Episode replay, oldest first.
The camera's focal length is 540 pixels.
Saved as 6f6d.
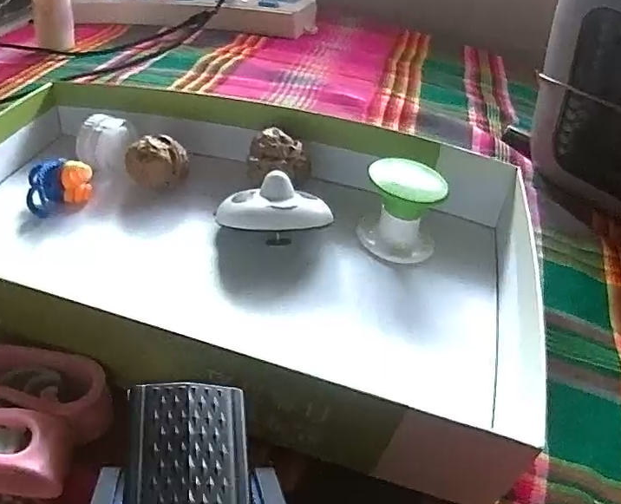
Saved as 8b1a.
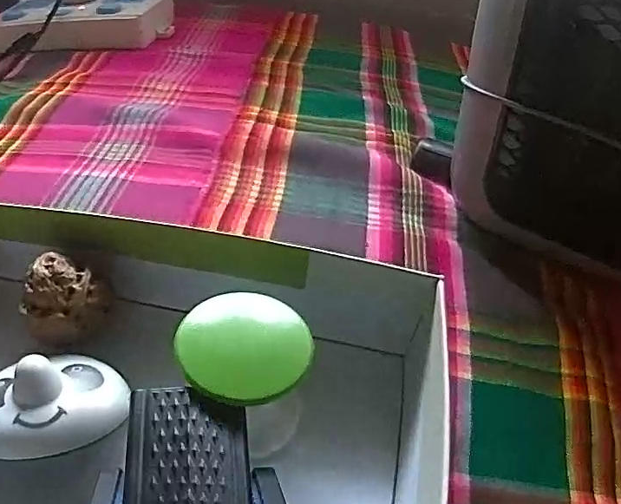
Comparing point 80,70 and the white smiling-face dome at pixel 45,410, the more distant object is point 80,70.
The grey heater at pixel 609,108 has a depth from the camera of 16.4 centimetres.
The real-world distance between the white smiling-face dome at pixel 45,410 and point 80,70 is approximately 26.7 centimetres.
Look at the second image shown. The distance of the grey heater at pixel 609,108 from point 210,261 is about 14.8 centimetres.
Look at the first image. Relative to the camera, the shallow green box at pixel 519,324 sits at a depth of 17.0 centimetres.
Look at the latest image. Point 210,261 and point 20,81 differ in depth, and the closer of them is point 210,261.
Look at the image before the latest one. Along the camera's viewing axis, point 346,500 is 13.6 centimetres out.
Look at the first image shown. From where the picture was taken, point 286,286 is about 19.7 centimetres away.
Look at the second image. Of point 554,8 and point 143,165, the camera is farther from point 143,165.
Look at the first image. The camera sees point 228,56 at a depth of 39.3 centimetres.
